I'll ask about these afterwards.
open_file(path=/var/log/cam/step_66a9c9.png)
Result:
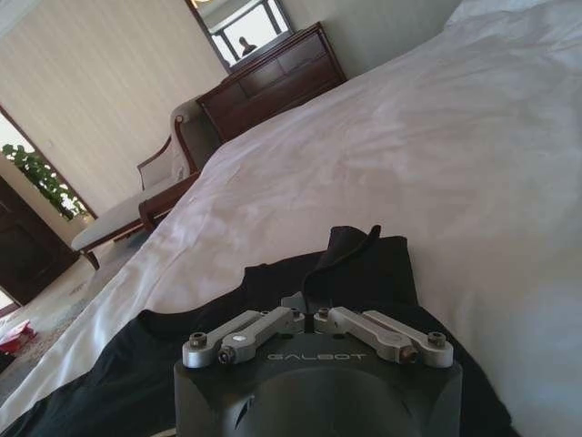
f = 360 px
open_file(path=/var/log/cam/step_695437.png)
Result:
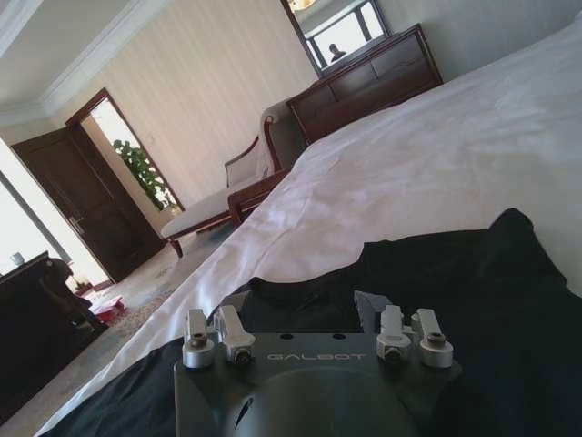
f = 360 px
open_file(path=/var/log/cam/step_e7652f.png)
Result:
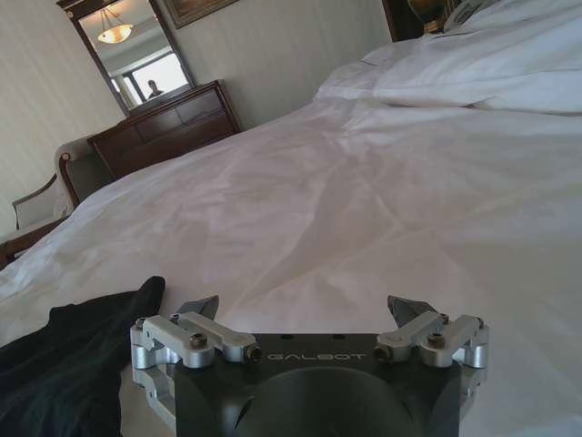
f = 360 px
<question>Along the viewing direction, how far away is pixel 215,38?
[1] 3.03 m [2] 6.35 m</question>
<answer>1</answer>
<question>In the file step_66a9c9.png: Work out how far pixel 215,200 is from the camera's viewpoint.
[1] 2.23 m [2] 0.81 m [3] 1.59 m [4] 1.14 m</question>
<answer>2</answer>
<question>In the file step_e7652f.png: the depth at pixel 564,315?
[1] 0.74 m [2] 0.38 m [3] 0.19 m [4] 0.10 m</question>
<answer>3</answer>
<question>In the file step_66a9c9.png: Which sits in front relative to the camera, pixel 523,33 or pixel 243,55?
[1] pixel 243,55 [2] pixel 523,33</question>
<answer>2</answer>
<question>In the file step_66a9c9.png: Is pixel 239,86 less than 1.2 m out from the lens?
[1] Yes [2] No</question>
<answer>2</answer>
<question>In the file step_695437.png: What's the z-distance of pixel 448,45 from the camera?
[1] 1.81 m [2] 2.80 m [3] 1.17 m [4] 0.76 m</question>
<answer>2</answer>
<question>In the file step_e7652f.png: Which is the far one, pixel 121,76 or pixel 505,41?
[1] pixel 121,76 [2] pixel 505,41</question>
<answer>1</answer>
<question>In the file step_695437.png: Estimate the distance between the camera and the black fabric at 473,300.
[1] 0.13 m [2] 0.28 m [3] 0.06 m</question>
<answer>2</answer>
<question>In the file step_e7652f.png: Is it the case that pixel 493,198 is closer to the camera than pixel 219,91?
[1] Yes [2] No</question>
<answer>1</answer>
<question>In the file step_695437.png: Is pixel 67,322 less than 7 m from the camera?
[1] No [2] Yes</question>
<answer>2</answer>
